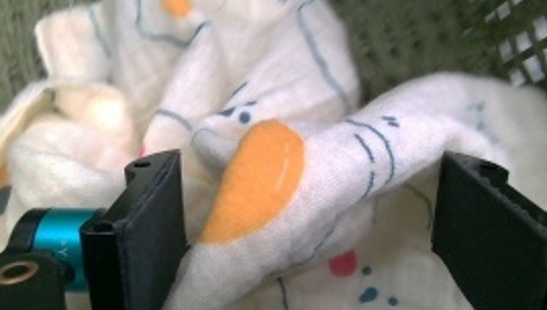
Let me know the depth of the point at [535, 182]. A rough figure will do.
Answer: around 121 mm
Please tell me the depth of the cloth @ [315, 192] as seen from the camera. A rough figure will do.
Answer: around 90 mm
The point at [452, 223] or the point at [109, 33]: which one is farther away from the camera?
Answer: the point at [109, 33]
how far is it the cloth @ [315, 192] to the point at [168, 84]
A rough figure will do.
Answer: around 68 mm
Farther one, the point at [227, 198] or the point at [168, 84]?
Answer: the point at [168, 84]
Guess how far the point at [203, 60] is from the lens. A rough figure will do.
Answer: around 137 mm
